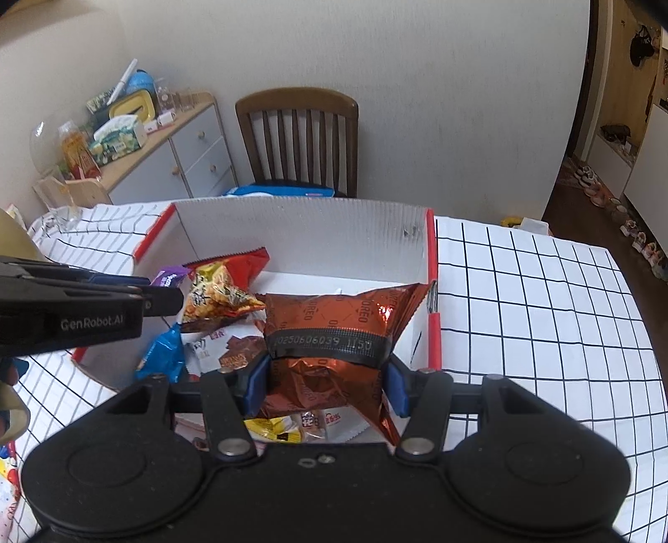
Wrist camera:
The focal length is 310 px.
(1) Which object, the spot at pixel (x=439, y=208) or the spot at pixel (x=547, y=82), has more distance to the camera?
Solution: the spot at pixel (x=439, y=208)
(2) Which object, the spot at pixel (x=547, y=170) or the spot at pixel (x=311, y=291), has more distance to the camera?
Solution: the spot at pixel (x=547, y=170)
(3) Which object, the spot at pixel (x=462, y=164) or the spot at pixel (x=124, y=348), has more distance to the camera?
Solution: the spot at pixel (x=462, y=164)
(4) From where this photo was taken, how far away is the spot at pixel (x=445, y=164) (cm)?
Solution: 98.4 cm
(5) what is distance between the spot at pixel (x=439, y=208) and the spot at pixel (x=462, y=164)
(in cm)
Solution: 21.0 cm
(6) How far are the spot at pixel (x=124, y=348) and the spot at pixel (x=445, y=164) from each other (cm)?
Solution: 107.1 cm
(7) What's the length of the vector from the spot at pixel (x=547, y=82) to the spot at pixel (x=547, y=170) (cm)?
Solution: 34.5 cm
